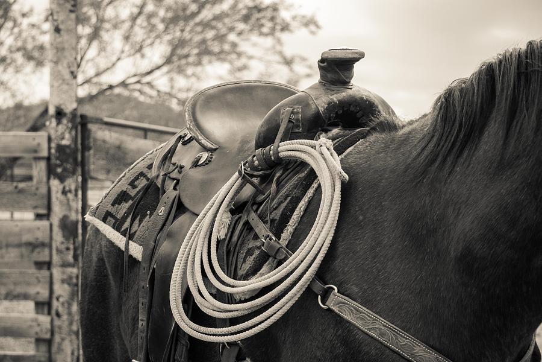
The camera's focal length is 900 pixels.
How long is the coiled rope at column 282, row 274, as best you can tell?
About 0.45 metres.
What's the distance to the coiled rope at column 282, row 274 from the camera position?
It's about 1.68 metres away.
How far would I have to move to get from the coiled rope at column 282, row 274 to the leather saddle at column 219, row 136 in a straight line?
My estimate is 0.57 metres.
